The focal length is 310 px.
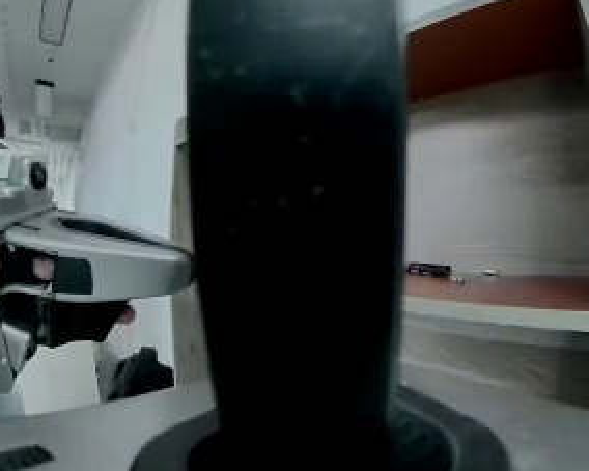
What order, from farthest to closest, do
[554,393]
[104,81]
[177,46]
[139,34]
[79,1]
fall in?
[104,81], [79,1], [139,34], [177,46], [554,393]

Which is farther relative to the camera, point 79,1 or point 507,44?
point 79,1

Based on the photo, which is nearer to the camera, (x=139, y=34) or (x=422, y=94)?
(x=422, y=94)

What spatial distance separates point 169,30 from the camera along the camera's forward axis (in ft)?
4.076

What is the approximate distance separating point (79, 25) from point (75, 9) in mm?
249

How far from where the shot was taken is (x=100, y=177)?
93.13 inches

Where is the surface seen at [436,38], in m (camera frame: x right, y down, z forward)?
(0.123, -0.172, 0.225)

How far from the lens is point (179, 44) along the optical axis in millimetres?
1104

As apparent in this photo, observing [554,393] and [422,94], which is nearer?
[554,393]

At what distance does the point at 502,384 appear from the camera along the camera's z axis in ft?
0.932

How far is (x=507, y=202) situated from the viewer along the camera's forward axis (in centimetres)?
28.9

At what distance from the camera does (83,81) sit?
11.122ft

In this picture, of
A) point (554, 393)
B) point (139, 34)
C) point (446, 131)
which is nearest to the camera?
point (554, 393)

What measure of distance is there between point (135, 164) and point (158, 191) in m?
0.444

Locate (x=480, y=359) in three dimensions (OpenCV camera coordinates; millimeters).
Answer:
(201, 143, 305)

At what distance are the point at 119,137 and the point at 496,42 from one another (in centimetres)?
215.1

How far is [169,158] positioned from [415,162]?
0.942 m

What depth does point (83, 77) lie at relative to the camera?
3.295 meters

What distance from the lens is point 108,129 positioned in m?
2.241

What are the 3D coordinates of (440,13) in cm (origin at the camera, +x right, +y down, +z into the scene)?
(11.8, -18.0, 20.1)

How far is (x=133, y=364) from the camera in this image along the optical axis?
0.731 meters

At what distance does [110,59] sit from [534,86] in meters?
3.705
